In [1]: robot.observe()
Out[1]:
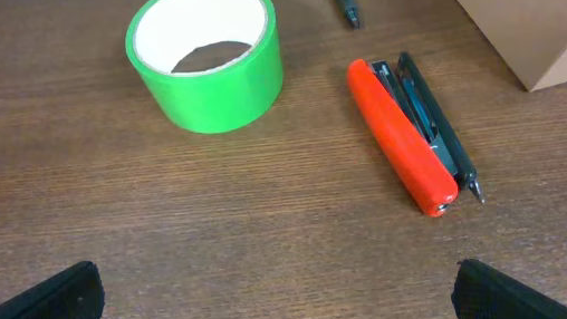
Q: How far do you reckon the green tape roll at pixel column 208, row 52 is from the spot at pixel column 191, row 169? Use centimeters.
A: 9.6 cm
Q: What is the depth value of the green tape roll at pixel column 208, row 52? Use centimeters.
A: 26.6 cm
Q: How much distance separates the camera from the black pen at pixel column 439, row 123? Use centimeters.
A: 20.2 cm
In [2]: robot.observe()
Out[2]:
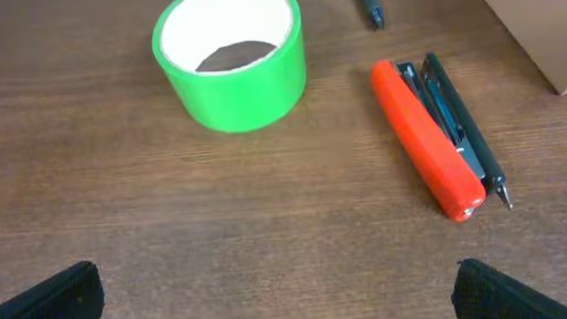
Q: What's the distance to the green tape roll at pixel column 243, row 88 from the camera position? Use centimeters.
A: 19.7 cm
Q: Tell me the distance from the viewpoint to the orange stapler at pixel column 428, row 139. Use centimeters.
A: 19.1 cm
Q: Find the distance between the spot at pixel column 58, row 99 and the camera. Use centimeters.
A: 26.7 cm
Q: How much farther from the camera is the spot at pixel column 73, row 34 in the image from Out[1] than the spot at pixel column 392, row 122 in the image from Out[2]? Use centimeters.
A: 8.0 cm
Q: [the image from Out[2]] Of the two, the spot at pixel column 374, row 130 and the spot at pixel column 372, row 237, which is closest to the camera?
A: the spot at pixel column 372, row 237
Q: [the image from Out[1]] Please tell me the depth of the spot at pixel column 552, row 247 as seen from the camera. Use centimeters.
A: 18.0 cm
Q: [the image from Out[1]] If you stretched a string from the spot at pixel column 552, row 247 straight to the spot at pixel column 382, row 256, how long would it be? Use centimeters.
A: 8.5 cm
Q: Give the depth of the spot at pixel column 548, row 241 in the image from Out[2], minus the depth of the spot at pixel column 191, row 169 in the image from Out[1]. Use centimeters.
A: -4.1 cm
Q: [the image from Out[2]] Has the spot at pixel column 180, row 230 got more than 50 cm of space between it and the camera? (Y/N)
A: N
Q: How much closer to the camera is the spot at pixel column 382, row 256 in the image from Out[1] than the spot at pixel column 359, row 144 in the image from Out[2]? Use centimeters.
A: 3.2 cm
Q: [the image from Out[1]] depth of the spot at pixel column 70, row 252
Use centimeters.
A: 20.3 cm
